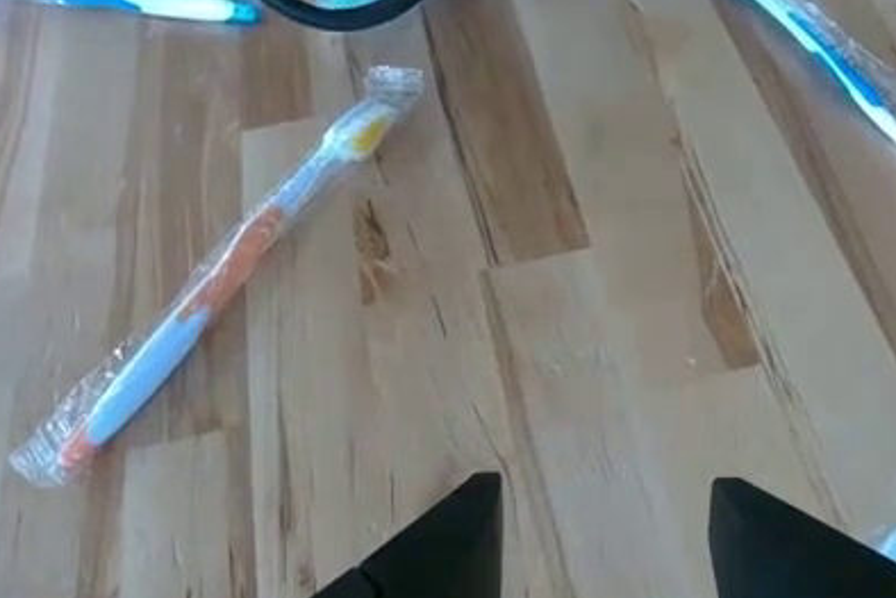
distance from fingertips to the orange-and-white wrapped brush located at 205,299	22 centimeters
